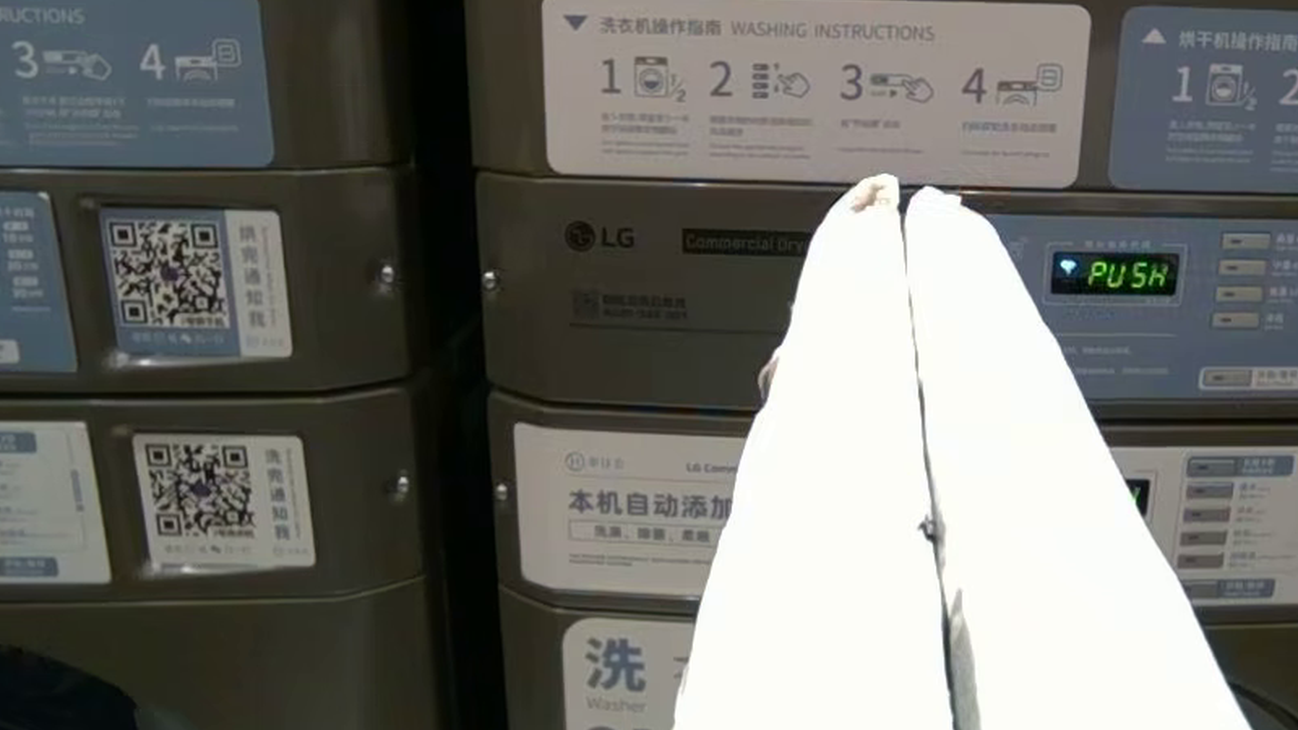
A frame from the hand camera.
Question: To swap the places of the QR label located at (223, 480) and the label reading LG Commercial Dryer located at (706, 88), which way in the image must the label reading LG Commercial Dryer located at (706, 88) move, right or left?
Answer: left

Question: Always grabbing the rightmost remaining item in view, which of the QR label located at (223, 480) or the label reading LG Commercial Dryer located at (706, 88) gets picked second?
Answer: the QR label

